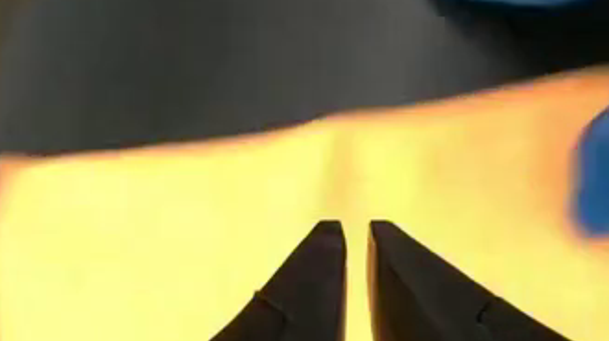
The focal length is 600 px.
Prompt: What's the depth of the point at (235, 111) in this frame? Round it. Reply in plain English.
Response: The point at (235, 111) sits 0.26 metres from the camera.

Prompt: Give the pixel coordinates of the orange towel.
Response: (185, 235)

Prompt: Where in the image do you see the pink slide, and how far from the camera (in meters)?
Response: The camera can't see the pink slide from here.

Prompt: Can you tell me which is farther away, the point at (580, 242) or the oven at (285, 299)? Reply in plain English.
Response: I don't see any oven in this image.

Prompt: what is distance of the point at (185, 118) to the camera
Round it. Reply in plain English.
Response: The picture puts the point at (185, 118) at a depth of 0.26 metres.

